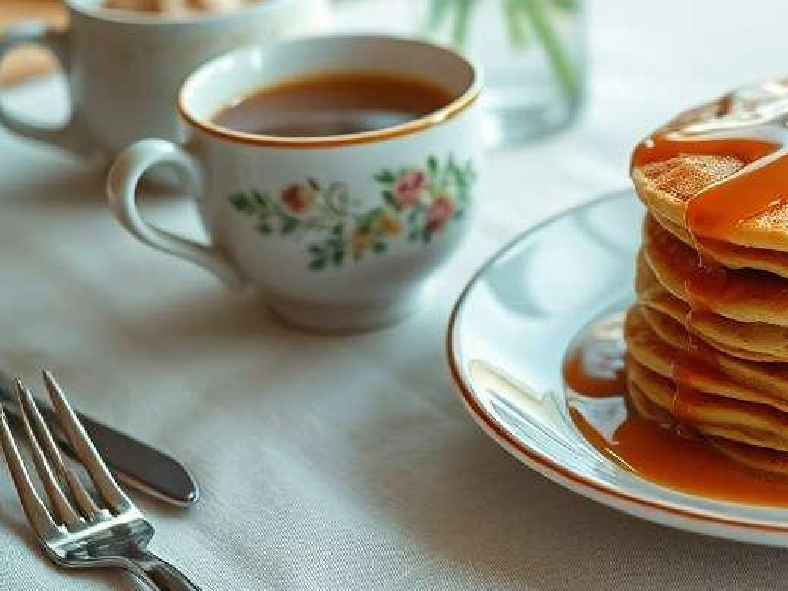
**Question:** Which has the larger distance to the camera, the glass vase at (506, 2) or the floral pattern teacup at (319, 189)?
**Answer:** The glass vase.

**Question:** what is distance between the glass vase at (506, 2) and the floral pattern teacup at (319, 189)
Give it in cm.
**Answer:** 18.6 cm.

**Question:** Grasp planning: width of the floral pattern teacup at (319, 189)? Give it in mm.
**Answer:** 111 mm.

